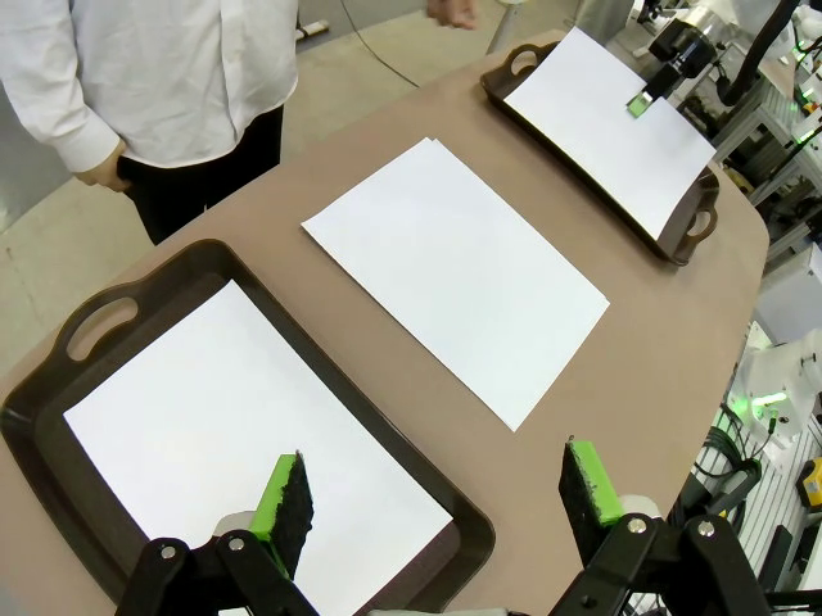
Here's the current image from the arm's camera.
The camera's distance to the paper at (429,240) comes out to 49.7 centimeters.
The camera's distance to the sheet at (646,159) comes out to 61.5 centimeters.
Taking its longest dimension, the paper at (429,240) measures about 30.0 centimeters.
